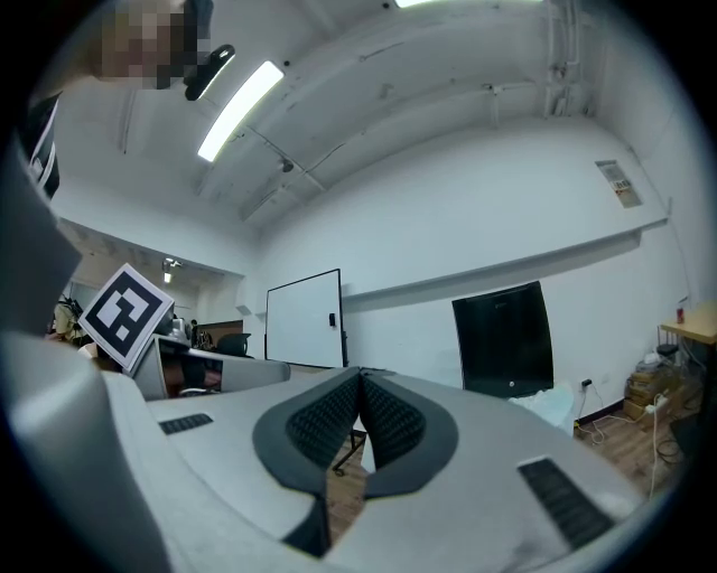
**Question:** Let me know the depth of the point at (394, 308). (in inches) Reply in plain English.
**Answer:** From the lens, the point at (394, 308) is about 58.9 inches away.

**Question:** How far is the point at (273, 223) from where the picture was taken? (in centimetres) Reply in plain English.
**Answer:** Relative to the camera, the point at (273, 223) sits at a depth of 272.1 centimetres.

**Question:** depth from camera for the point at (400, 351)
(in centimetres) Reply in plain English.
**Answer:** The point at (400, 351) lies at roughly 138.7 centimetres from the camera.

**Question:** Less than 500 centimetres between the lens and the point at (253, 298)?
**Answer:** yes

